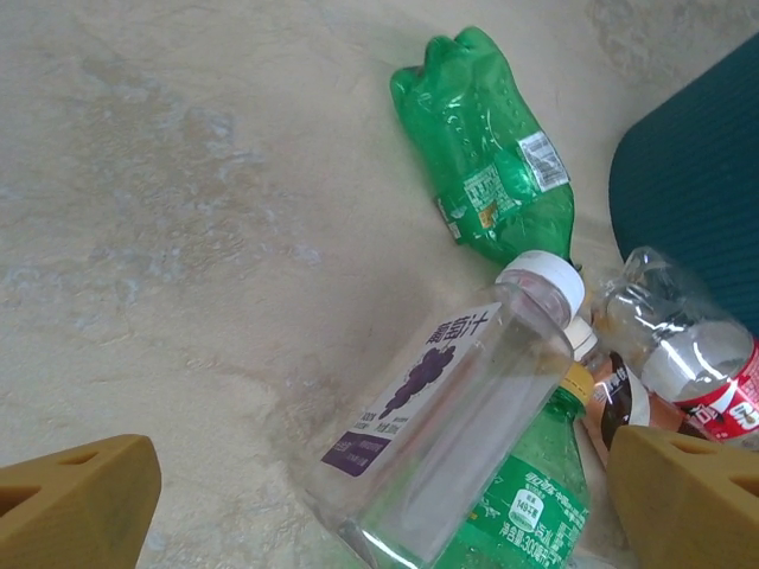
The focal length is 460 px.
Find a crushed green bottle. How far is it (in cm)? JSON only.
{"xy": [485, 155], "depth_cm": 24.1}
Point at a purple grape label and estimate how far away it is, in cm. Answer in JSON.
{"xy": [415, 382], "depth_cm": 20.4}
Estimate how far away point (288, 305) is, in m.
0.222
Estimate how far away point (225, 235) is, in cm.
22.0
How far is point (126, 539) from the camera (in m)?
0.084
